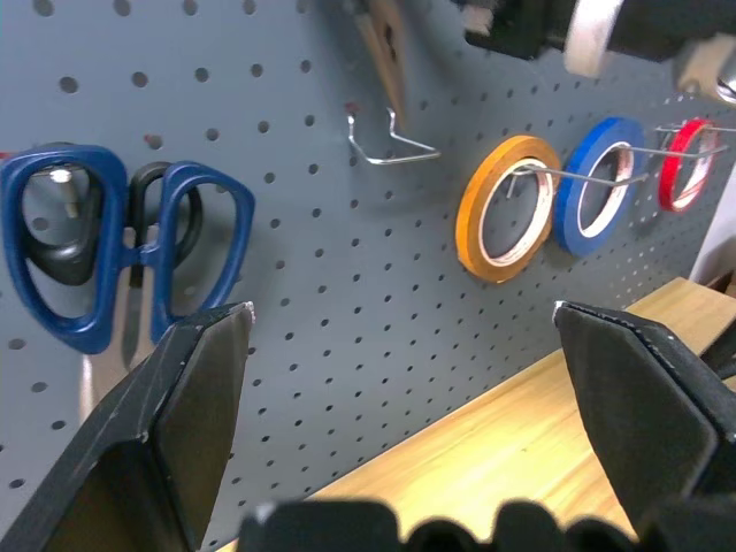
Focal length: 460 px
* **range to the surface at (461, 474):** 354 mm
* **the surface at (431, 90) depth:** 247 mm
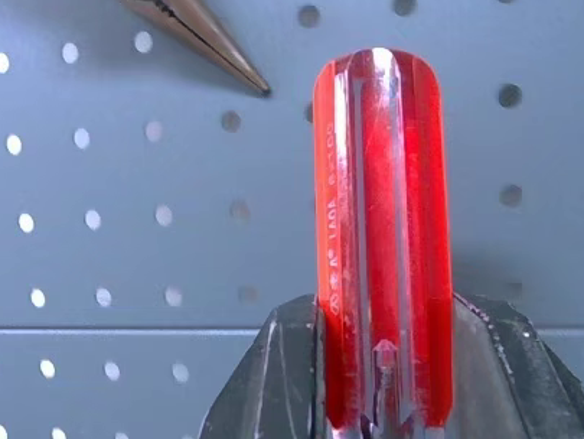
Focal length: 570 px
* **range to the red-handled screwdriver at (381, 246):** 92 mm
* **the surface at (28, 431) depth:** 189 mm
